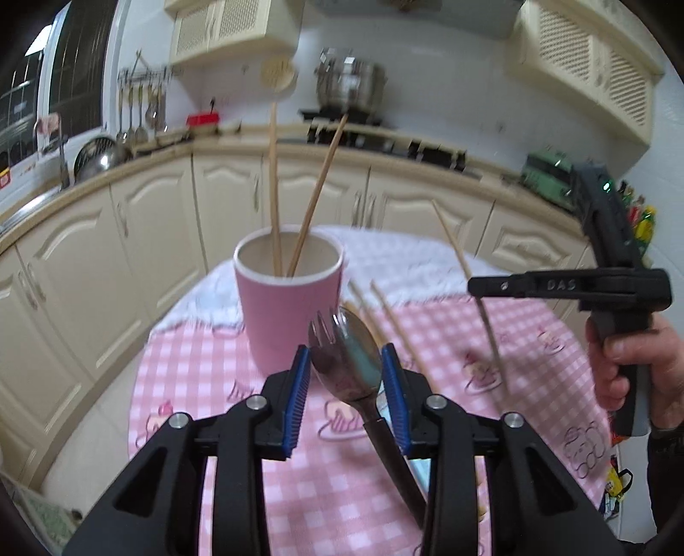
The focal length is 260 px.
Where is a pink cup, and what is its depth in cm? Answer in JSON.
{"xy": [287, 294], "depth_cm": 16.0}
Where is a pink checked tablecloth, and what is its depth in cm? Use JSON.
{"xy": [342, 492], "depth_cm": 14.4}
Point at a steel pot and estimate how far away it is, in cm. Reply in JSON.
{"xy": [348, 83], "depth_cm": 77.8}
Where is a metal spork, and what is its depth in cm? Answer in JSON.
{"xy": [346, 355], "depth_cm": 12.0}
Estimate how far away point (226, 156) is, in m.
0.886
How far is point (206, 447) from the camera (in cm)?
6.2
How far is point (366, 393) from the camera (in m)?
0.115
